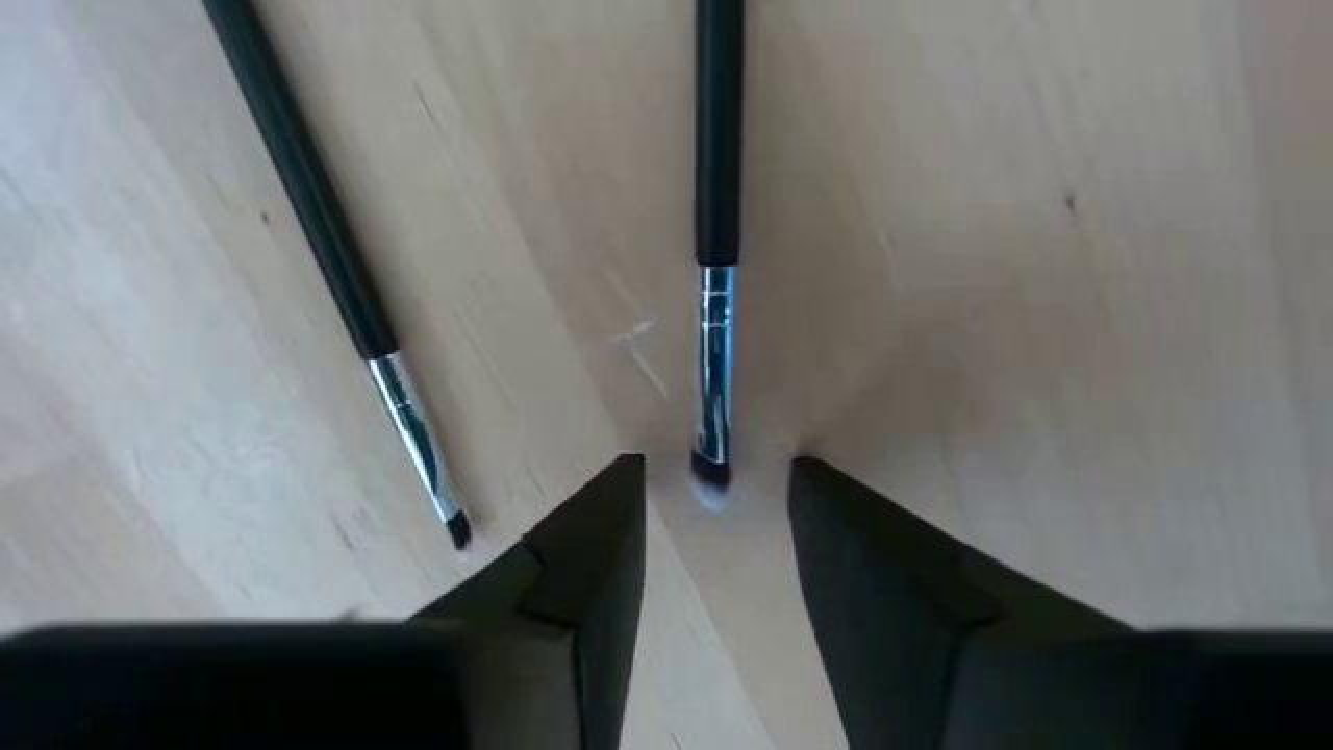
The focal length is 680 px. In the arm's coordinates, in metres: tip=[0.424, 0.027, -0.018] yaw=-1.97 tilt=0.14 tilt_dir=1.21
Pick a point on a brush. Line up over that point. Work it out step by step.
Brush: pixel (715, 230)
Where the gripper would land: (728, 486)
Error right in the picture ≈ -0.003 m
Error up in the picture ≈ 0.042 m
Picture right, in the arm's axes = (cos(yaw), sin(yaw)) = (cos(-1.97), sin(-1.97)) = (-0.389, -0.921)
Picture up, in the arm's axes = (-sin(yaw), cos(yaw)) = (0.921, -0.389)
Move = error right × picture right + error up × picture up = -0.003 × (-0.389, -0.921) + 0.042 × (0.921, -0.389) = (0.040, -0.014) m
Target = tip + move = (0.424, 0.027) + (0.040, -0.014) = (0.464, 0.013) m
Length of the move = √(0.040² + (-0.014)²) = 0.042 m
Already lined up (within 0.02 m)? 0.042 ≥ 0.02, so no
